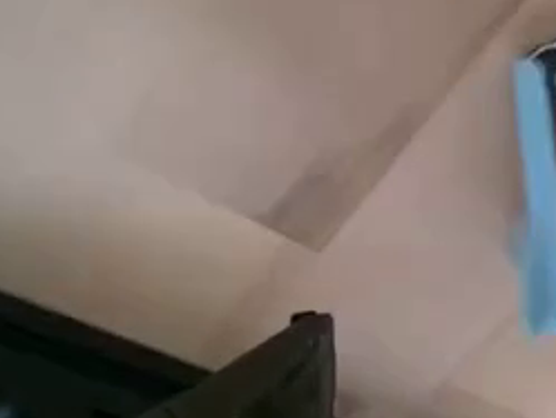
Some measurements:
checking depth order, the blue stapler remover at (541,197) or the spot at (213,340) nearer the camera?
blue stapler remover at (541,197)
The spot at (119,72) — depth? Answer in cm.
12.1
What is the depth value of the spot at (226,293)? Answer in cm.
14.6
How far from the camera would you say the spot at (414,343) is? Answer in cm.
15.3
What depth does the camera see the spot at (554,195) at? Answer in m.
0.112
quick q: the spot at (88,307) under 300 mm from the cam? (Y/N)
Y.
